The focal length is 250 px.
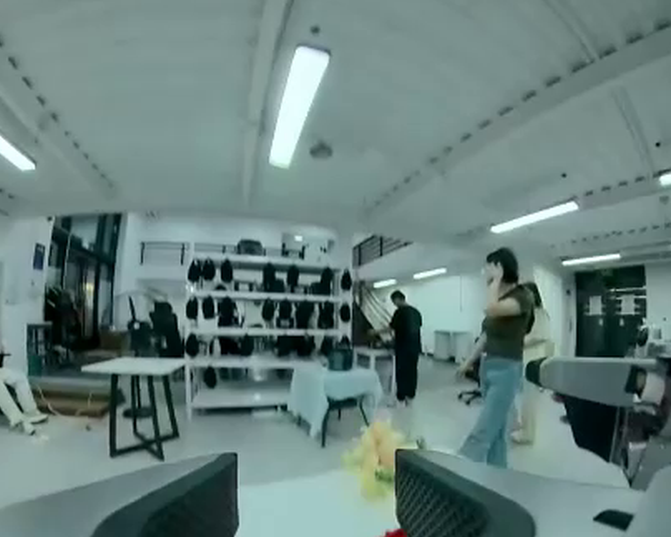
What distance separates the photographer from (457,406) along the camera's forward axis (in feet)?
9.610

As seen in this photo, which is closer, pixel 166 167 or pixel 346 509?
pixel 346 509

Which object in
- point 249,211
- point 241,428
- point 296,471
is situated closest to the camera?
point 296,471

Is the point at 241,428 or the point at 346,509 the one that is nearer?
the point at 346,509

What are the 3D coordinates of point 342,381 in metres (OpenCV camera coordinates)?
(0.074, 0.998, 2.061)

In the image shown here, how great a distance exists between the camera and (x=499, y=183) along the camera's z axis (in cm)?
290.0

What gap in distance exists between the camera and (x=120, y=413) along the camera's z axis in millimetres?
1995

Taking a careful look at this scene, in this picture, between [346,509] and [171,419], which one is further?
[171,419]

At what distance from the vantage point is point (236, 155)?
265.3 cm

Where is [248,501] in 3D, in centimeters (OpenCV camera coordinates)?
(-15.4, 40.2, 30.2)

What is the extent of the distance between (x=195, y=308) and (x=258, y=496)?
101.67 inches

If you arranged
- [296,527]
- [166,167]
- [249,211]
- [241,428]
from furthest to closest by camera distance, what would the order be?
[249,211] > [166,167] > [241,428] > [296,527]

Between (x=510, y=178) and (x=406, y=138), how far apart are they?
1.459 meters

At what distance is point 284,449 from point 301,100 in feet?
8.854

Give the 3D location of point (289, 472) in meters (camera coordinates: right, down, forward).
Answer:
(-0.334, 1.497, 1.430)

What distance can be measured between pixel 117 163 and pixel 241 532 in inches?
143.14

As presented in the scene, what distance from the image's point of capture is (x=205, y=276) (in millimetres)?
2632

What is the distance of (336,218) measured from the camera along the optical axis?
3963 millimetres

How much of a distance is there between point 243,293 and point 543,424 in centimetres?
390.4

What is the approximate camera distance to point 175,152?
7.940 feet

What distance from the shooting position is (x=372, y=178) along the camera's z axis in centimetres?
317.5

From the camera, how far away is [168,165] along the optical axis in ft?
8.624

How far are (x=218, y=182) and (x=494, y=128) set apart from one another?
122.34 inches
